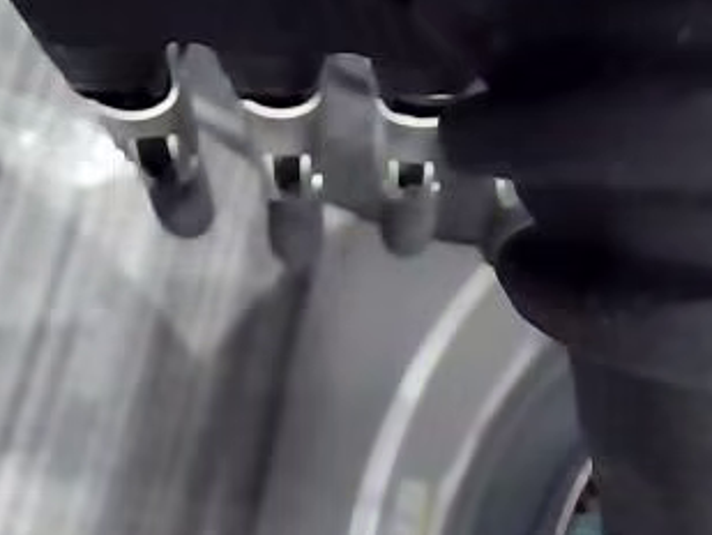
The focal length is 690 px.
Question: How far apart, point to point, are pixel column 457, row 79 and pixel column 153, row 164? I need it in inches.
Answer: Best guess: 3.4 in.

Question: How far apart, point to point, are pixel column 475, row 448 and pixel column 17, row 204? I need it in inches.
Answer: Best guess: 15.7 in.

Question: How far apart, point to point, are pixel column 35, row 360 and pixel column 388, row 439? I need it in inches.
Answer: Best guess: 11.2 in.

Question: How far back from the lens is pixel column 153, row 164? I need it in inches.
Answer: Estimated at 6.4 in.

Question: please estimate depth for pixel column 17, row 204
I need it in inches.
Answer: Around 21.9 in.

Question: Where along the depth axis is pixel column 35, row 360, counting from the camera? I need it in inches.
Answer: 21.1 in or so.

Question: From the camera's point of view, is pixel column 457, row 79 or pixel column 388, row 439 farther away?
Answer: The farther one is pixel column 388, row 439.

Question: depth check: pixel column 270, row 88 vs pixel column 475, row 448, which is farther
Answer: Pixel column 475, row 448 is more distant.

